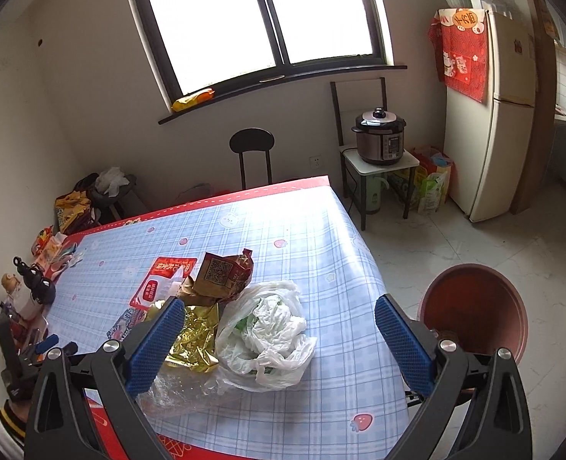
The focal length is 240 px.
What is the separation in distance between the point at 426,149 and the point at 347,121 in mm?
681

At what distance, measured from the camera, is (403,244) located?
4.226ft

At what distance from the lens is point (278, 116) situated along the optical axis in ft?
4.232

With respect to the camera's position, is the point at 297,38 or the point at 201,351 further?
the point at 297,38

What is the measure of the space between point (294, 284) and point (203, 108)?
122.6cm

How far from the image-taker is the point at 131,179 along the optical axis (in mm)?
1264

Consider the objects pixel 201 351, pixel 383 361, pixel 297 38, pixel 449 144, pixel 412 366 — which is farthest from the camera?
pixel 449 144

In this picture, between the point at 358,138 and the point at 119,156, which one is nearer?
the point at 358,138

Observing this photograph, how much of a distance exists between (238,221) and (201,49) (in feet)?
3.977

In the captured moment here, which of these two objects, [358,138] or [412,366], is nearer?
[412,366]

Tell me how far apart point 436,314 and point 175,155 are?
60.22 inches

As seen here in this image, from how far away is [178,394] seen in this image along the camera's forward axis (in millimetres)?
237

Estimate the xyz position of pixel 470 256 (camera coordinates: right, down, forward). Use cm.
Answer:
(112.9, 16.0, 107.8)

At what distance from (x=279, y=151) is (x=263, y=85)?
0.445 metres

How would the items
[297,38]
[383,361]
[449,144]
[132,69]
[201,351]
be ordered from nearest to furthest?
[383,361], [201,351], [132,69], [297,38], [449,144]

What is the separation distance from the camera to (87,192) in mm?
1091

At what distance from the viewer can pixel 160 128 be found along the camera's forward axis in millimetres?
1208

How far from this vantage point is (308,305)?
380 millimetres

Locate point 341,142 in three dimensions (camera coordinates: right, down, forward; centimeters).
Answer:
(38.1, -57.2, 143.2)

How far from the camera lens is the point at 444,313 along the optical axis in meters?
0.408

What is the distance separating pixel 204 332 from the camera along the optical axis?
0.323m

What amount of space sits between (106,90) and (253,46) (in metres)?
0.960

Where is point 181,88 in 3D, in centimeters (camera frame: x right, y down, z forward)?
(-62.9, -88.6, 118.1)
